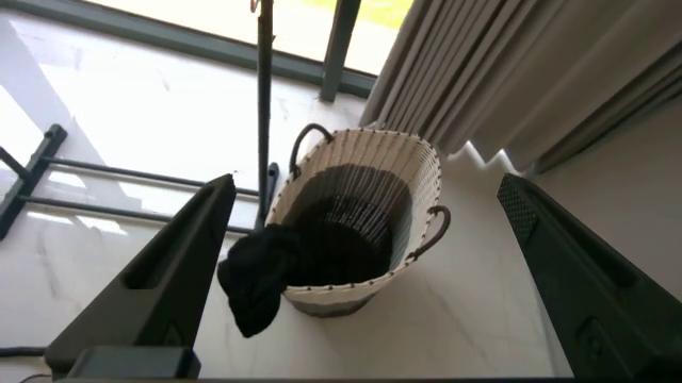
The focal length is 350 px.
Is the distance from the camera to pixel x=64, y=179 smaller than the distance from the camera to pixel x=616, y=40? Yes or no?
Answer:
No
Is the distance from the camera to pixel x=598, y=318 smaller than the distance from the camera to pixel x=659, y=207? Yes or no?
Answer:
Yes
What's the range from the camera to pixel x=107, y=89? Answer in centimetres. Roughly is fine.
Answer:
112
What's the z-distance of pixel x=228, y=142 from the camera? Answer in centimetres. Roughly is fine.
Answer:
114
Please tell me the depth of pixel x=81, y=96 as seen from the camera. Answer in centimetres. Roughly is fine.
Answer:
110
